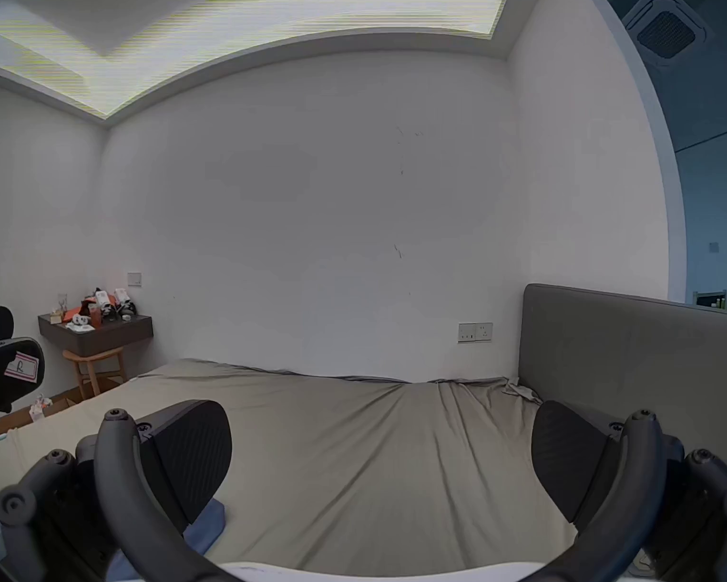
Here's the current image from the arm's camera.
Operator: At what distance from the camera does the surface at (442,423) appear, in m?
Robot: 0.919 metres
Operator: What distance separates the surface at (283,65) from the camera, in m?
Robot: 1.249 metres
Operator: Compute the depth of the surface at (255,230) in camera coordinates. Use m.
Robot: 1.357 metres
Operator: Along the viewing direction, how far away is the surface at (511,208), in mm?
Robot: 1203 millimetres
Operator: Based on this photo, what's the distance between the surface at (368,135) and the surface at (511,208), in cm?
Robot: 82.8 centimetres
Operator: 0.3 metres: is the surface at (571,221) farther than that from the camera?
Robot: Yes
